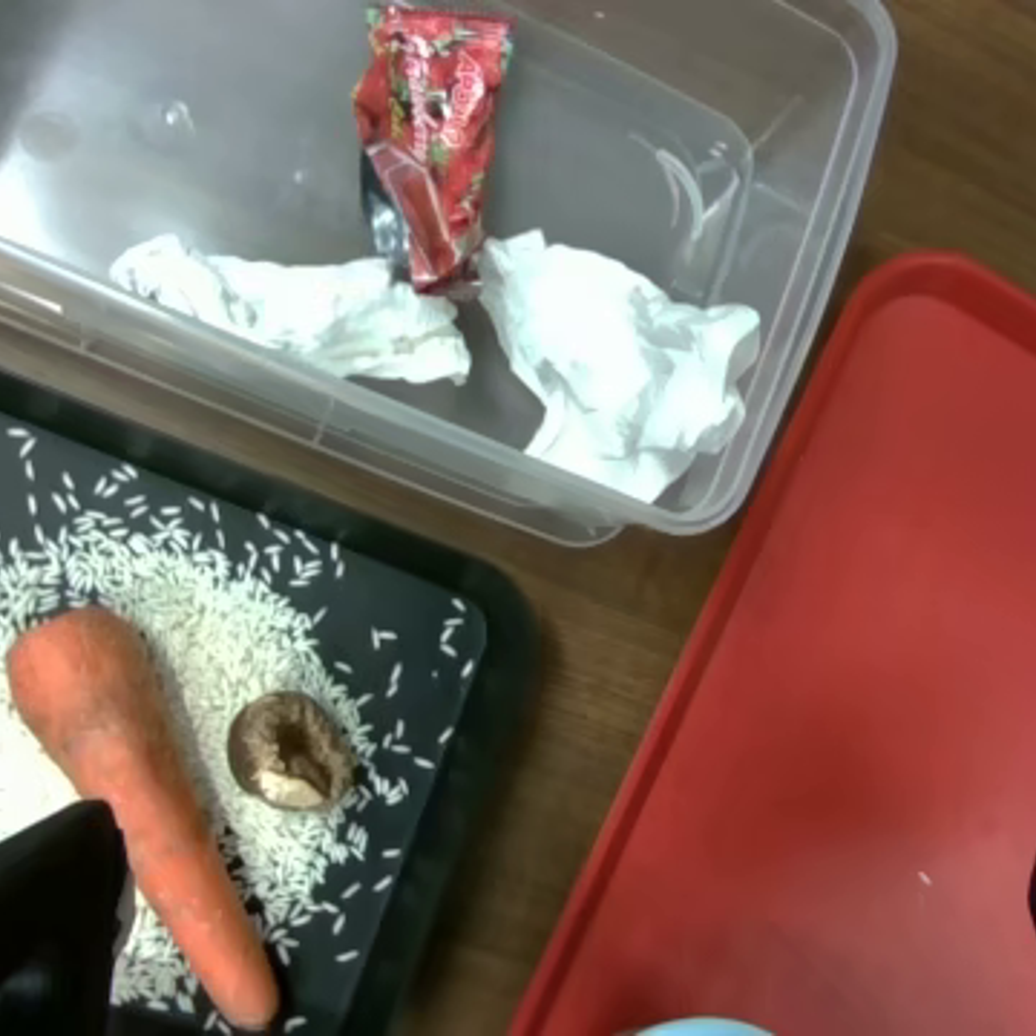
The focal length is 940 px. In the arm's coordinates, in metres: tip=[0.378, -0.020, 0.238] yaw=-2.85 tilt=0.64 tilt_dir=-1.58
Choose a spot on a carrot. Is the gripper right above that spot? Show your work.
Carrot: at (79, 666)
Spot straight below the gripper: (433, 712)
Offset right in the picture ≈ -0.108 m
Offset up in the picture ≈ 0.015 m
Picture right, in the arm's axes = (cos(yaw), sin(yaw)) = (cos(-2.85), sin(-2.85)) = (-0.958, -0.287)
Picture up, in the arm's axes = (-sin(yaw), cos(yaw)) = (0.287, -0.958)
Move = offset right * picture right + offset up * picture up = -0.108 * (-0.958, -0.287) + 0.015 * (0.287, -0.958) = (0.108, 0.017) m
Target = tip + move = (0.378, -0.020) + (0.108, 0.017) = (0.486, -0.003) m
Distance to move = sqrt(0.108^2 + 0.017^2) = 0.109 m
Lined up (within 0.02 m)? 0.109 >= 0.02, so no
